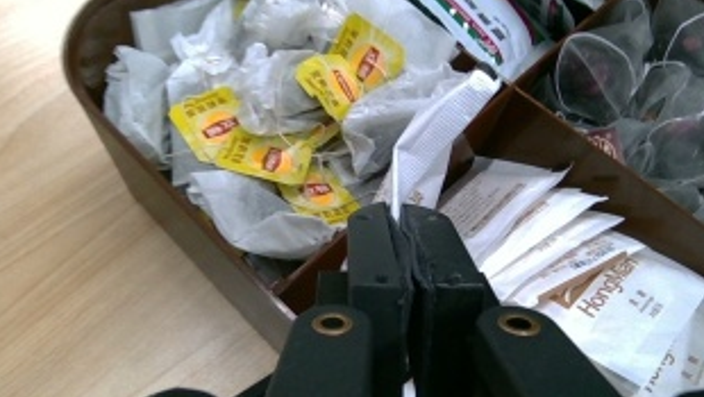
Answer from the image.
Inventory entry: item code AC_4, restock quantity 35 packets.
What's the range from the camera to the flat white sachets located at (598, 289)? -> 0.168 meters
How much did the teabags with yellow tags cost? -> Can't tell from the photo.
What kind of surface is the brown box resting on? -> It is resting on a light surface with a wood-grain look.
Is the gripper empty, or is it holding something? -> The gripper is closed on a narrow white packet.
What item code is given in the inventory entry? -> The item code given is AC_4.
How far away does the yellow-tagged teabags located at (269, 153) sit from the point where this was shot? -> 0.185 meters
